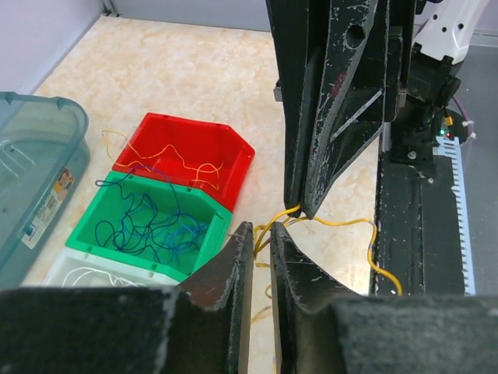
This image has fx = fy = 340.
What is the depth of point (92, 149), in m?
0.60
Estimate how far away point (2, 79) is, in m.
0.66
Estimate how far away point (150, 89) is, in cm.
68.9
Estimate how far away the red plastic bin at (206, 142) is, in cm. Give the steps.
Real size ≈ 18.3 cm
Edges: (133, 134), (245, 174)
Apparent size = √((245 - 133)² + (174 - 134)²) = 119 px
Depth = focal length · real size / apparent size = 340 · 18.3 / 119 = 52.3 cm
